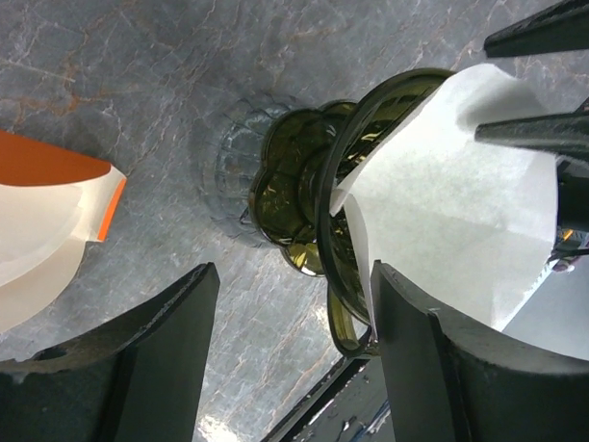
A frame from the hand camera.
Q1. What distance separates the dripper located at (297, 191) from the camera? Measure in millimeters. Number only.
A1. 205

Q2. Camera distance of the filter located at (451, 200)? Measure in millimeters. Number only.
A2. 169

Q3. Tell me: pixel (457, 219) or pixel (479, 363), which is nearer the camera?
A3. pixel (479, 363)

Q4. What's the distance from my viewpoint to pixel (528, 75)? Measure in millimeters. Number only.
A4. 444

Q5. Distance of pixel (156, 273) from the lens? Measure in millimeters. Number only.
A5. 289

